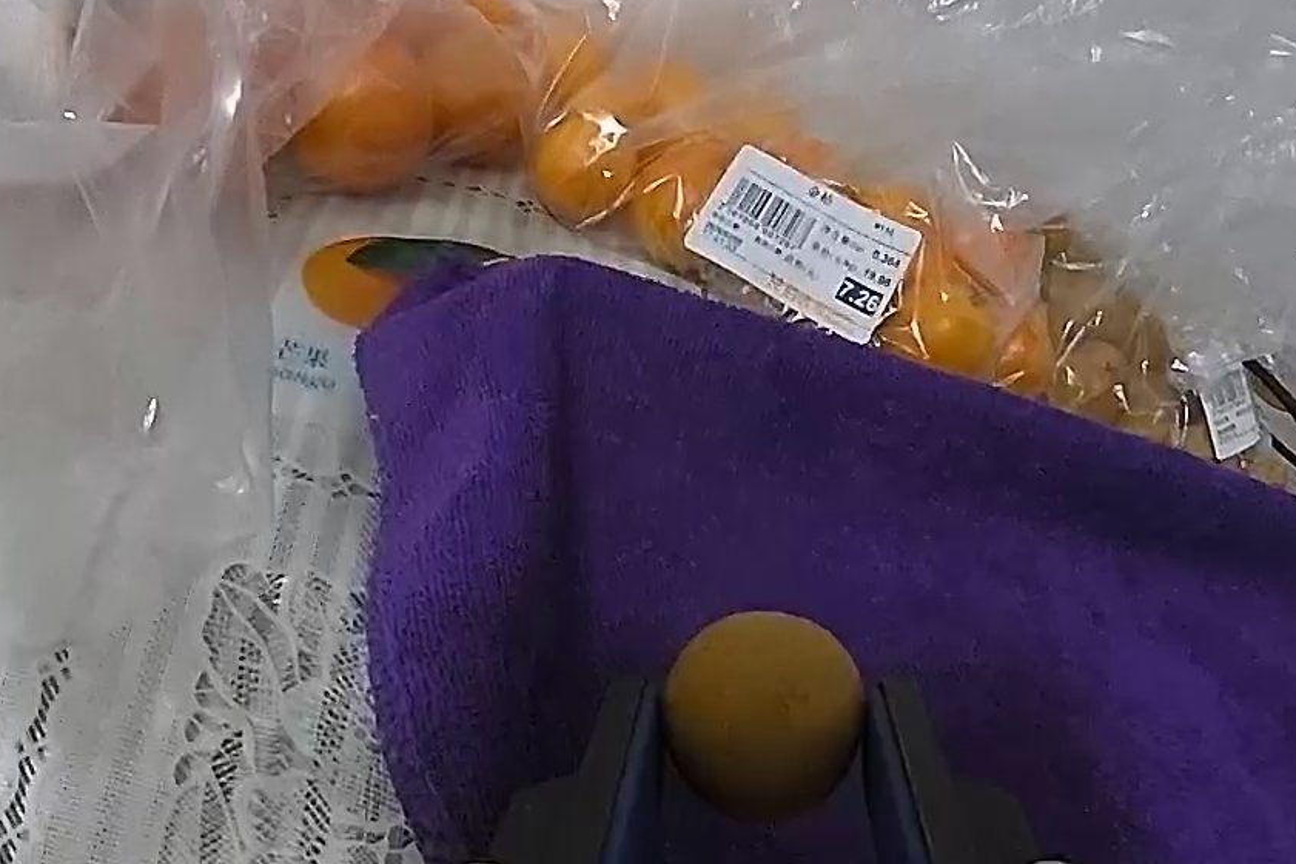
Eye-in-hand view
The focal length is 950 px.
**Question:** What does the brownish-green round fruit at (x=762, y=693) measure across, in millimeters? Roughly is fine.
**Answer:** 24

